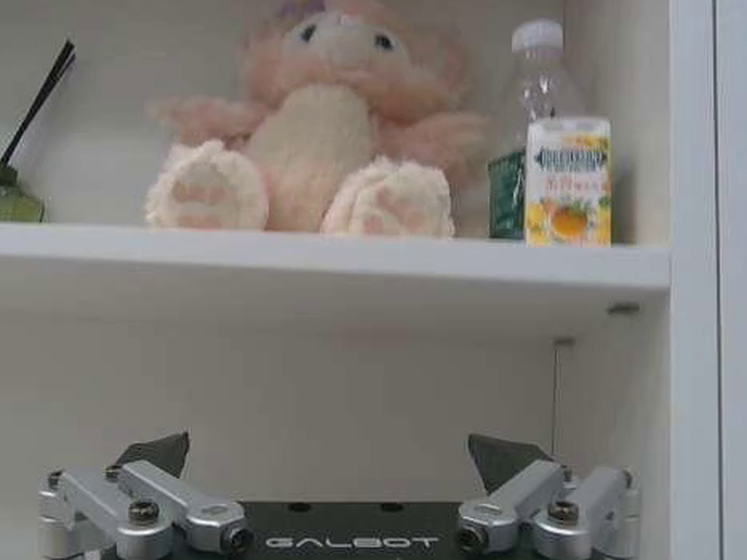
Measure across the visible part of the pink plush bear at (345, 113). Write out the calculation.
Physical size ≈ 23.0 cm
Edge pixels: (164, 106), (482, 119)
Apparent size = sqrt((482 - 164)^2 + (119 - 106)^2) = 318 px
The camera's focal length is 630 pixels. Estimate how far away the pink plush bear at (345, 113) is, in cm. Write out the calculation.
Distance = focal length * physical size / apparent size = 630 * 23.0 / 318 = 45.6 cm
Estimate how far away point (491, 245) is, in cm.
28.2
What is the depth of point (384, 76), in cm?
45.6
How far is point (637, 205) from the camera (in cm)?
31.2
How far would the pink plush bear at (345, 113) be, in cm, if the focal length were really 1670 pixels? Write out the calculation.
Distance = focal length * physical size / apparent size = 1670 * 23.0 / 318 = 120.8 cm
